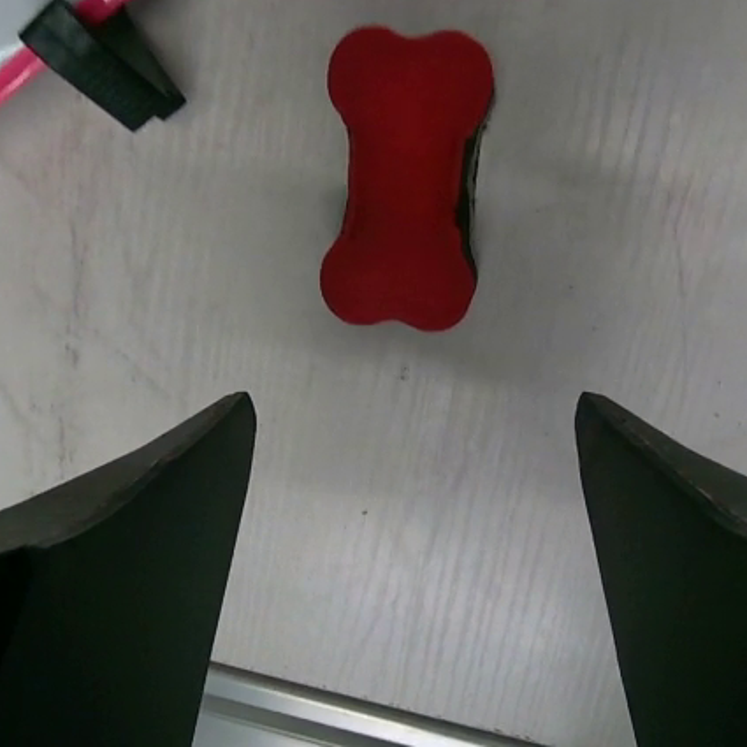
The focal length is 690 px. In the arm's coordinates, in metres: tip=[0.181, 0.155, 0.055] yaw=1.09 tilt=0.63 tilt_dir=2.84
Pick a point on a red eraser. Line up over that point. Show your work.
Red eraser: pixel (410, 97)
Spot straight below the gripper: (437, 351)
Error right in the image ≈ -0.004 m
Error up in the image ≈ 0.068 m
Image right, in the arm's axes = (cos(yaw), sin(yaw)) = (cos(1.09), sin(1.09)) = (0.462, 0.887)
Image up, in the arm's axes = (-sin(yaw), cos(yaw)) = (-0.887, 0.462)
Move = error right × image right + error up × image up = -0.004 × (0.462, 0.887) + 0.068 × (-0.887, 0.462) = (-0.062, 0.028) m
New position = tip + move = (0.181, 0.155) + (-0.062, 0.028) = (0.119, 0.183) m
Length of the move = √((-0.062)² + 0.028²) = 0.068 m
Lined up already (within 0.02 m)? 0.068 ≥ 0.02, so no
